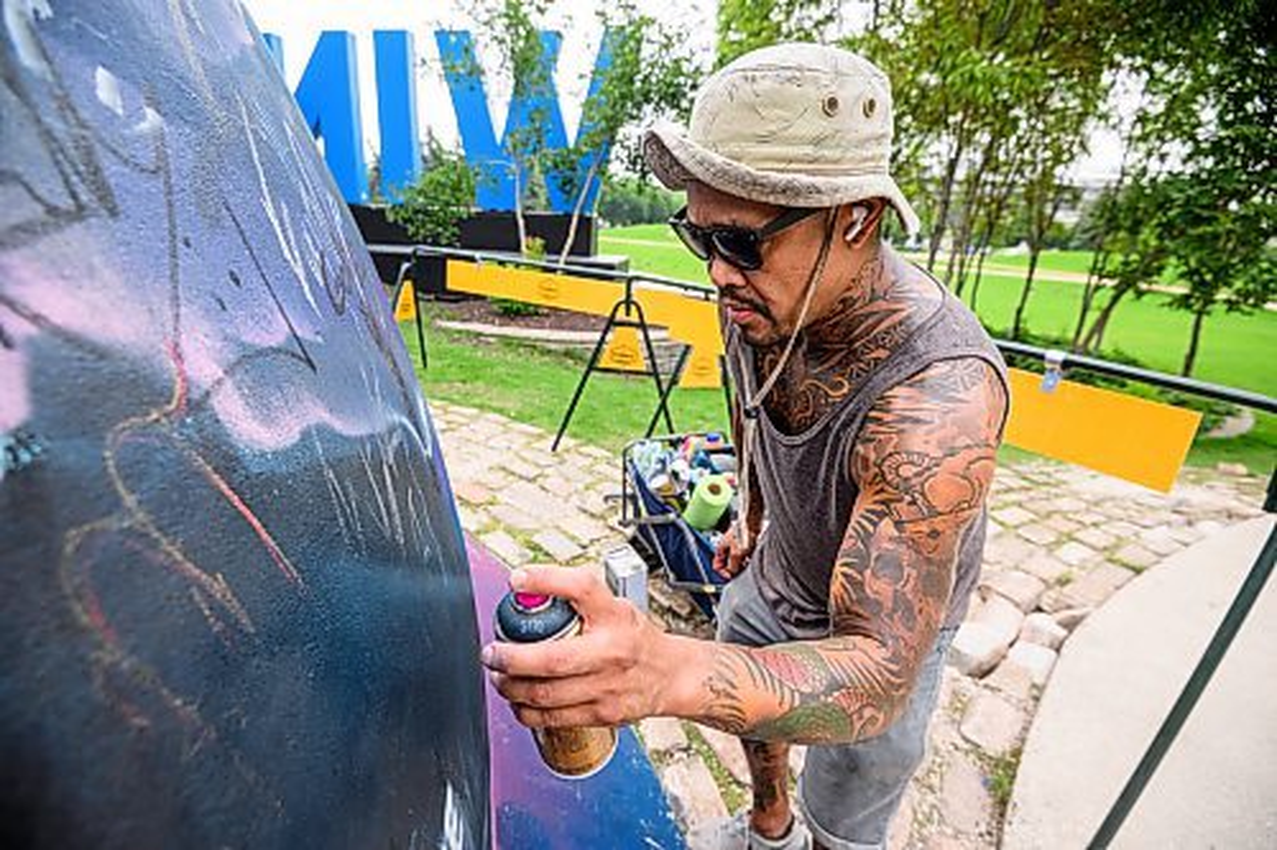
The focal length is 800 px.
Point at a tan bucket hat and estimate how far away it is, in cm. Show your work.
Location: (787, 131)
Edges: (644, 136), (890, 128)
Span in pixels = √((890 - 644)² + (136 - 128)²) = 246 px
True span ≈ 28.2 cm
Distance = focal length × true span / span in pixels = 800 × 28.2 / 246 = 91.7 cm
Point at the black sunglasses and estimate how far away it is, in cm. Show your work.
Location: (734, 238)
Edges: (683, 243), (821, 210)
Span in pixels = √((821 - 683)² + (243 - 210)²) = 142 px
True span ≈ 17.8 cm
Distance = focal length × true span / span in pixels = 800 × 17.8 / 142 = 100.3 cm
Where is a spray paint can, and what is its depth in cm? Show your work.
Location: (540, 629)
Edges: (524, 593), (586, 774)
Span in pixels = √((586 - 524)² + (774 - 593)²) = 191 px
True span ≈ 15.5 cm
Distance = focal length × true span / span in pixels = 800 × 15.5 / 191 = 64.9 cm
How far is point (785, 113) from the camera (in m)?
0.913
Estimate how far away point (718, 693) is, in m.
0.748
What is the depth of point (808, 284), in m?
0.997
